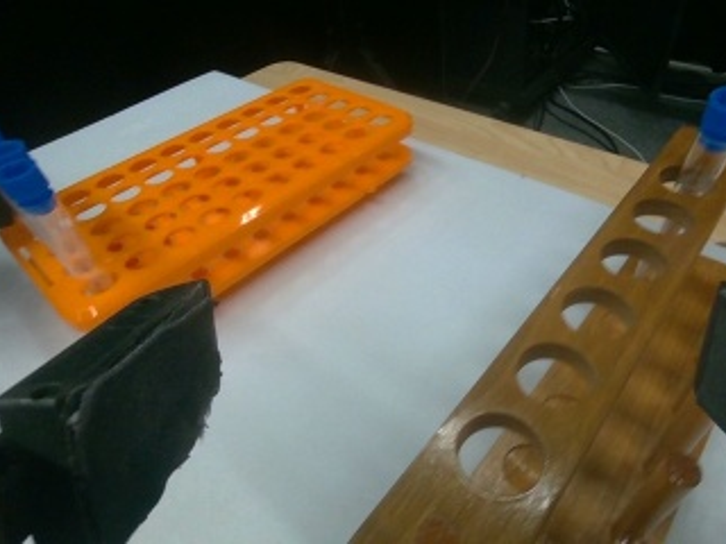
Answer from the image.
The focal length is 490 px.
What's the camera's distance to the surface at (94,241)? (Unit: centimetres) Seen from the camera, the surface at (94,241) lies at a depth of 28.4 centimeters.
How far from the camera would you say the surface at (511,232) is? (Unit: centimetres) The surface at (511,232) lies at roughly 31.4 centimeters from the camera.
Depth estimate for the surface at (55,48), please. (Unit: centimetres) The estimated depth of the surface at (55,48) from the camera is 98.1 centimeters.
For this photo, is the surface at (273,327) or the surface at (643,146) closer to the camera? Measured from the camera, the closer of the surface at (273,327) and the surface at (643,146) is the surface at (273,327).
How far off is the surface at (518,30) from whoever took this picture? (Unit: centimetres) The distance from the camera to the surface at (518,30) is 139.9 centimeters.
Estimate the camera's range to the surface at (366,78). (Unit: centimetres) The camera sees the surface at (366,78) at a depth of 154.6 centimeters.
